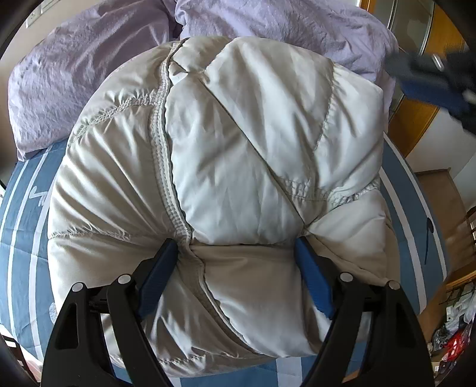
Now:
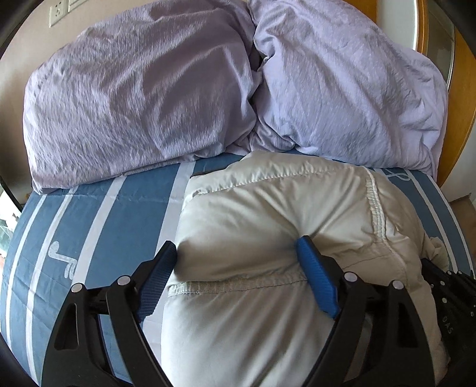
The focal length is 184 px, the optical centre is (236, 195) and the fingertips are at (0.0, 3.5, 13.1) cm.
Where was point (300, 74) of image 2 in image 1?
[201, 33]
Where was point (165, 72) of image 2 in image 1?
[107, 51]
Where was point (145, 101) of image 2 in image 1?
[95, 73]
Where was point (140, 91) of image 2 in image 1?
[91, 67]
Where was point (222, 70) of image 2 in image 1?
[147, 42]
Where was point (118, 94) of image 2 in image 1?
[77, 71]
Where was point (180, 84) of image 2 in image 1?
[117, 57]
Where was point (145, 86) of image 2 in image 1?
[94, 63]
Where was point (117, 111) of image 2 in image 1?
[77, 83]
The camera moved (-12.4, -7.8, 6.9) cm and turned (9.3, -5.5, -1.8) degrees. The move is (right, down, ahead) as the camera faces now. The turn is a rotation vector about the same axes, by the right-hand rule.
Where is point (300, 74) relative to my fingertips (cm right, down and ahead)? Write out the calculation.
Match in image 1: (201, 33)
Lens distortion: too large to triangulate
Depth ≈ 21.5 cm
Right of the camera ≈ 9.4 cm
Down from the camera ≈ -17.7 cm
From the fingertips = (right, down, depth) - fingertips = (9.4, -17.7, 21.5) - (0.0, 3.5, 13.1) = (9.4, -21.2, 8.4) cm
Between the fingers? no
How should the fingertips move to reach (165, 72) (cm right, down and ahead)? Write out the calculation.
Match in image 1: (107, 51)
Lens distortion: too large to triangulate
Depth ≈ 20.6 cm
Right of the camera ≈ -10.2 cm
Down from the camera ≈ -17.6 cm
From the fingertips = (right, down, depth) - fingertips = (-10.2, -17.6, 20.6) - (0.0, 3.5, 13.1) = (-10.2, -21.1, 7.5) cm
Between the fingers? no
